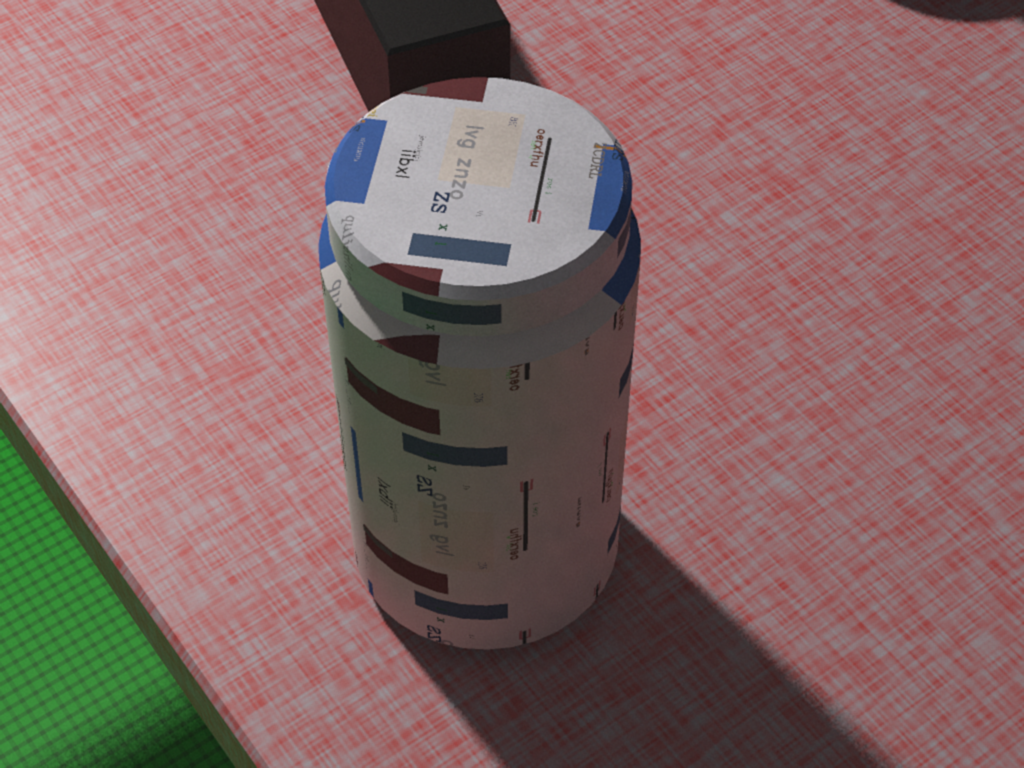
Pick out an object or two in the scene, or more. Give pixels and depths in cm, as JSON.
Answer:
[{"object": "jar", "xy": [481, 354], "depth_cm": 38.1}]

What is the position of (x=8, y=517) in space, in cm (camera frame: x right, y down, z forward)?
(-34.8, 9.2, 130.5)

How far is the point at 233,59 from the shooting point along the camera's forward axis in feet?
2.00

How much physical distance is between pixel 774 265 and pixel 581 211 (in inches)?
7.35

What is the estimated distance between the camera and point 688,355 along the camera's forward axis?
0.54 meters

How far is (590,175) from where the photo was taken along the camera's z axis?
1.269 ft

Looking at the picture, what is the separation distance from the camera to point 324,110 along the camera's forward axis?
0.60m

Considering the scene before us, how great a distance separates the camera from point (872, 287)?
55.1 cm

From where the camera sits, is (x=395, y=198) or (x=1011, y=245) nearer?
(x=395, y=198)

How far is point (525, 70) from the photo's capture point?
0.61 meters

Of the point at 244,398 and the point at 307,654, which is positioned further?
the point at 244,398

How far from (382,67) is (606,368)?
0.19 m

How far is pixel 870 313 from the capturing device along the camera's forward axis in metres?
0.55

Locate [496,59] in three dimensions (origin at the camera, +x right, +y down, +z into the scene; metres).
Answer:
(-0.005, -0.097, 0.561)

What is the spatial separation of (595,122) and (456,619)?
0.13 meters

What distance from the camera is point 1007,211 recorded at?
57.0 cm

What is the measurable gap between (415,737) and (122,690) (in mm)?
802

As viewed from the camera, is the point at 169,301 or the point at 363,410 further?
the point at 169,301
